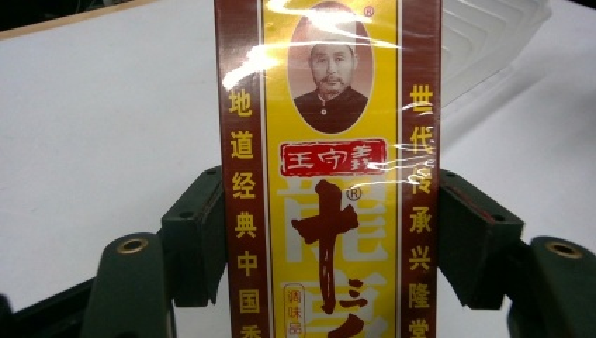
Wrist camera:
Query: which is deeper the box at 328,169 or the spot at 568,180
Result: The spot at 568,180, it's more distant.
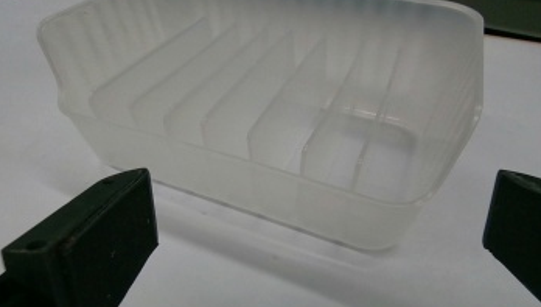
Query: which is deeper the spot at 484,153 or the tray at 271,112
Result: The spot at 484,153, it's more distant.
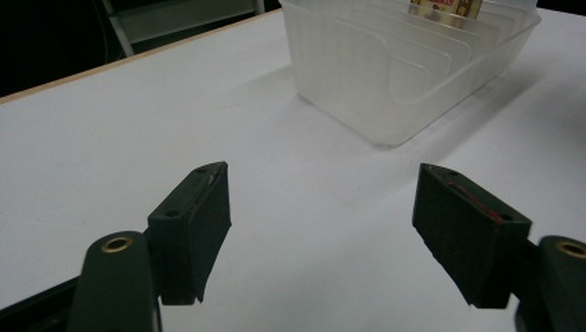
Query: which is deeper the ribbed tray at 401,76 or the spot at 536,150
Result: The ribbed tray at 401,76, it's more distant.
